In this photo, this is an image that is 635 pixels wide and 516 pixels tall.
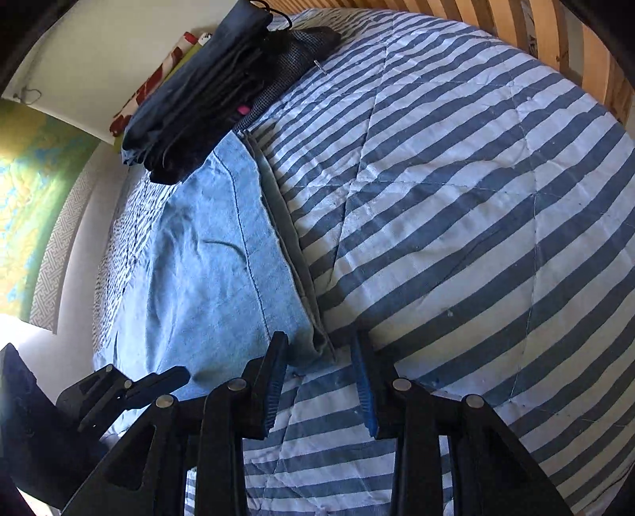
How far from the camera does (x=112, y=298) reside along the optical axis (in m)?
0.52

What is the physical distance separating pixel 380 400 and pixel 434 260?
6.5cm

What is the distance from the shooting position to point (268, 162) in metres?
0.19

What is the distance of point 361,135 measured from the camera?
14.2cm

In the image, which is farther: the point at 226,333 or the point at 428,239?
the point at 226,333

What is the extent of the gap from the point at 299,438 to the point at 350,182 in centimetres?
15.2

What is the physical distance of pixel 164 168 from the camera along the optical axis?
0.24m

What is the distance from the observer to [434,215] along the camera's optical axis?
106 mm

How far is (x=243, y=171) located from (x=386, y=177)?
0.13m

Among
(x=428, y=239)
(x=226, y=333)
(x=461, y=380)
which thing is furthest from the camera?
(x=226, y=333)

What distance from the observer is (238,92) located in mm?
202

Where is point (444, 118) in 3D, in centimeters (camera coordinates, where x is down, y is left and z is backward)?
(-9.5, -7.5, -11.0)

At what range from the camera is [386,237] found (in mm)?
118

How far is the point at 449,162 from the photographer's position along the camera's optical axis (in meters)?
0.11

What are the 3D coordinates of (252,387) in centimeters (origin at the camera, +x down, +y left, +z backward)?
(3.9, 2.3, -7.9)

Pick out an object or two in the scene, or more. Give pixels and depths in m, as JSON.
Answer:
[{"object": "jeans", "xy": [206, 258], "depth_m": 0.199}]

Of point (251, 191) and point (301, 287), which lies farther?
point (251, 191)

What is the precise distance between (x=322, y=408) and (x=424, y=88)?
0.695 feet
